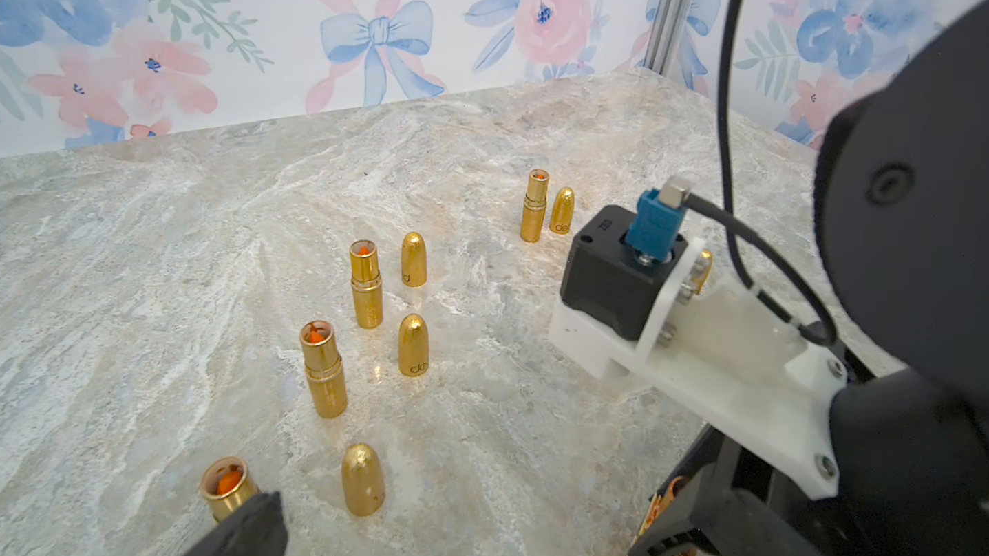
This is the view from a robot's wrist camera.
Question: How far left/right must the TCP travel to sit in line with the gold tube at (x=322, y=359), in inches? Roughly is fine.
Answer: 4 in to the left

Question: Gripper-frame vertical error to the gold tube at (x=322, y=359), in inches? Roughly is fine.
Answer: 3 in down

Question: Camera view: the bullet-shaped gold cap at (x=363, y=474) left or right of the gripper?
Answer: left

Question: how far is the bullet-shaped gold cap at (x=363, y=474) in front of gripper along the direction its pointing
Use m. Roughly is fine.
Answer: 0.09 m

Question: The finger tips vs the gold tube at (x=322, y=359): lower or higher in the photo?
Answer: lower

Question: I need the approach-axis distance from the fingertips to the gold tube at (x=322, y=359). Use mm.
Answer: 128 mm

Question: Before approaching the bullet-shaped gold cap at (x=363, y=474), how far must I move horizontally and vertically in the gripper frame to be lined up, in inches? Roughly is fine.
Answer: 3 in to the left / 4 in down

